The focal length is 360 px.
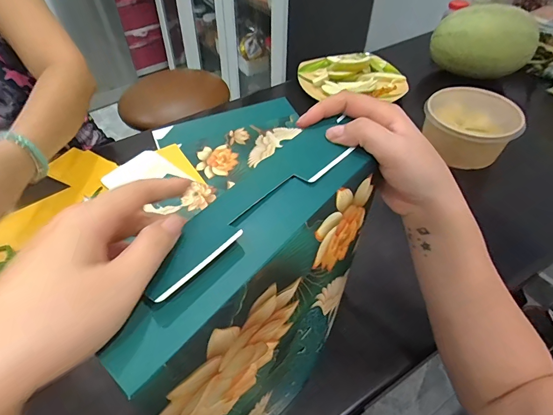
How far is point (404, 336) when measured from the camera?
0.43 metres

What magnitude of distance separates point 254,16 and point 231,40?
128mm

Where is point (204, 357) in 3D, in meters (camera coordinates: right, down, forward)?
(-0.039, 0.081, 0.191)

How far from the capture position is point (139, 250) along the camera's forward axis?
0.585 ft

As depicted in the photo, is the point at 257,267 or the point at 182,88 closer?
the point at 257,267

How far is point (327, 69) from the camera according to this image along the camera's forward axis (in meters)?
0.80

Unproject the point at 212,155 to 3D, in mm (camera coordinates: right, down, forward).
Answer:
(-117, -93, 639)

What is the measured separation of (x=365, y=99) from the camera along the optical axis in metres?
0.29

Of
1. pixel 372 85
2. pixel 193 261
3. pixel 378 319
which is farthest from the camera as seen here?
pixel 372 85

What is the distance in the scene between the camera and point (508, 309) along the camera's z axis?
13.29 inches

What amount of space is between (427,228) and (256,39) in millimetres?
1315

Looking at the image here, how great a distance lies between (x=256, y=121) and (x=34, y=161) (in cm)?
39.3

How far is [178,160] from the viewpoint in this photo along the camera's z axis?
2.052 ft

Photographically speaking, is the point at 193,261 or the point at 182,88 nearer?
the point at 193,261

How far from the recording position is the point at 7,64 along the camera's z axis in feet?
2.05

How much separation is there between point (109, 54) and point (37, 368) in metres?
2.73

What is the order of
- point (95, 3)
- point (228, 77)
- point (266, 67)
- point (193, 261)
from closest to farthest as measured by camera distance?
point (193, 261), point (266, 67), point (228, 77), point (95, 3)

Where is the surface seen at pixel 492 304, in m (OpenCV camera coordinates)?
(0.187, 0.084, 0.321)

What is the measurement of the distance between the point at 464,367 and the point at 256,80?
135.0 centimetres

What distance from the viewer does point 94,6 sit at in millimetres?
2156

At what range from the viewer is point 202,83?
1.15 m

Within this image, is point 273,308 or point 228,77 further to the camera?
point 228,77

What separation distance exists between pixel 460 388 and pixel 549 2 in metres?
0.90
